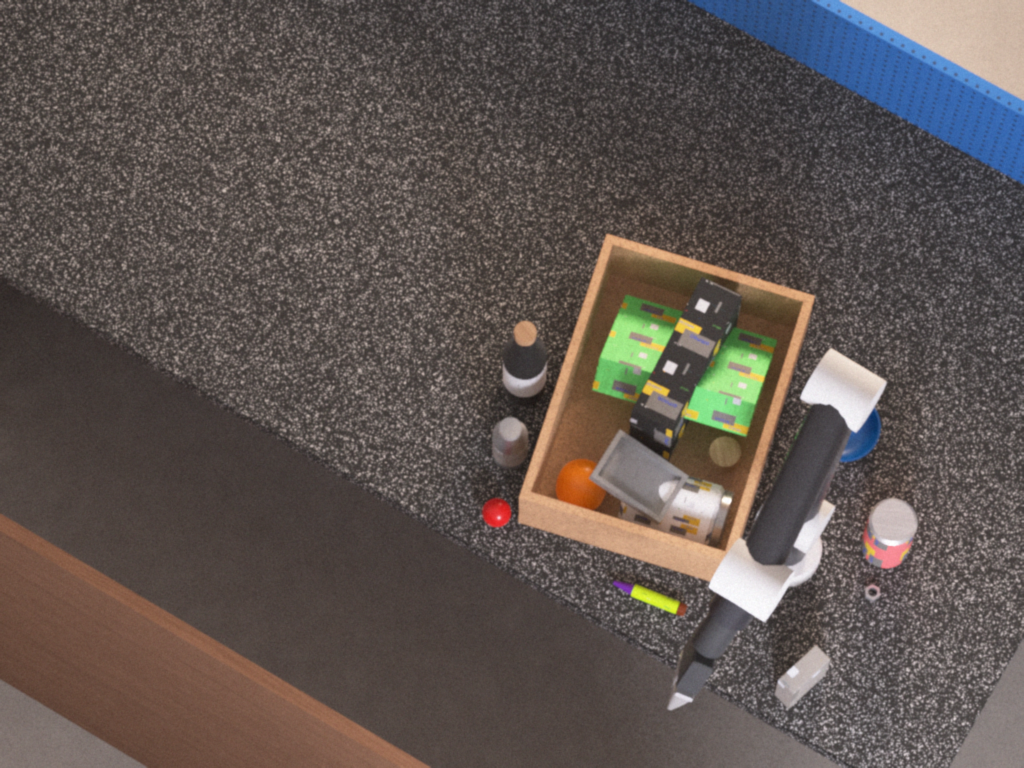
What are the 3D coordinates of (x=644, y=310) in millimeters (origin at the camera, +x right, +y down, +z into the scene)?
(184, -102, 5421)

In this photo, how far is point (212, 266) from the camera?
5507 millimetres

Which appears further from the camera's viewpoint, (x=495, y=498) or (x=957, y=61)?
(x=957, y=61)

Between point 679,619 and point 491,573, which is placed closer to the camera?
point 679,619

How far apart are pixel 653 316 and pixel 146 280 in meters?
0.72

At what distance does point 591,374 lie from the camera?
545.5cm

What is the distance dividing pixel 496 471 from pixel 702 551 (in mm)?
337

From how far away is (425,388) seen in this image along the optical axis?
5451 millimetres

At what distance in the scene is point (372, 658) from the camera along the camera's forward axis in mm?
6268

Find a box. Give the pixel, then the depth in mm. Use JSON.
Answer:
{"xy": [802, 676], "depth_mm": 5231}

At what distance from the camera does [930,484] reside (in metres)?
5.41

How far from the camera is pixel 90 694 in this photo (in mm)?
5894

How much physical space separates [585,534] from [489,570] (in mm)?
987

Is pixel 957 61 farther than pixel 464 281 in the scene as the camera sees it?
Yes

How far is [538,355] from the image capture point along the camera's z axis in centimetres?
529.5

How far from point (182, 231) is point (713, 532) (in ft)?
2.88

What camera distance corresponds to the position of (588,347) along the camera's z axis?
17.938ft

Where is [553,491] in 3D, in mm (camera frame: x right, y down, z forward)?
(57, 149, 5401)
